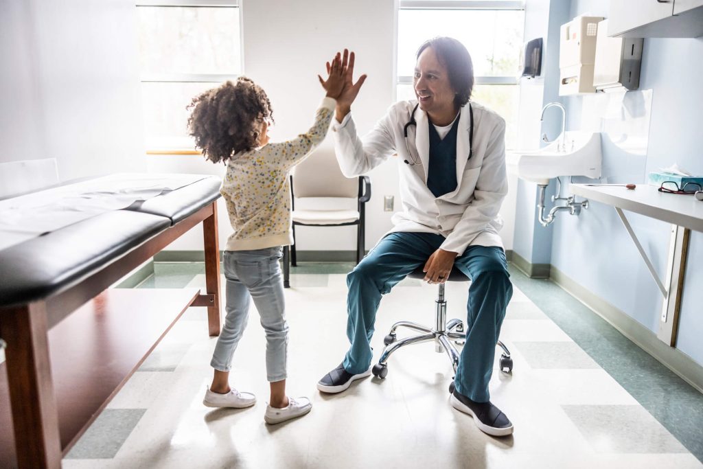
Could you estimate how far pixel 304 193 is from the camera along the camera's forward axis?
3.35 meters

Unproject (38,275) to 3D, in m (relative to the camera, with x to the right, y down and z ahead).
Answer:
(-0.47, 0.06, 0.79)

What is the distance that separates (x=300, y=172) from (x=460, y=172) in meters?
1.71

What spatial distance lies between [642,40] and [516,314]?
134 cm

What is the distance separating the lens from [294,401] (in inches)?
64.9

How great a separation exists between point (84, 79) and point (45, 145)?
500 mm

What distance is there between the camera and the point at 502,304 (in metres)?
1.60

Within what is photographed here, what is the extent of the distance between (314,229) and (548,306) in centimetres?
164

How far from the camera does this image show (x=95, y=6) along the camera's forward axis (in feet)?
8.77

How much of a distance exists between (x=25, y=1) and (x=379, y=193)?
7.39ft

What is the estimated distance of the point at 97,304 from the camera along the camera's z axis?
1967 millimetres

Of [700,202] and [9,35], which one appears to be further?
[9,35]

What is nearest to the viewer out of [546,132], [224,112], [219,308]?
[224,112]

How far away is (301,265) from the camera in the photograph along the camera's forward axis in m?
3.59

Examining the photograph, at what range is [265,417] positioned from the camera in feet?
5.22

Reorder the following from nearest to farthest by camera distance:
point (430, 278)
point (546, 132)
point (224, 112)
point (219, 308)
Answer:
point (224, 112) < point (430, 278) < point (219, 308) < point (546, 132)

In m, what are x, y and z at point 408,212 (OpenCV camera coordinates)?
(0.21, -0.08, 1.98)

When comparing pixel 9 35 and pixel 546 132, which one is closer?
pixel 9 35

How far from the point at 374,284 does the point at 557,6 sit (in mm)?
2244

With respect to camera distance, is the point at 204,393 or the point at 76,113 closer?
the point at 204,393

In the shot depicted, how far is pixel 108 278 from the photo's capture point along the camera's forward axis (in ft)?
3.82

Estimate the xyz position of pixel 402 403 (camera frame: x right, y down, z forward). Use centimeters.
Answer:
(17, 56, 173)

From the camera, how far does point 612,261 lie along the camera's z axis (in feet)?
8.14
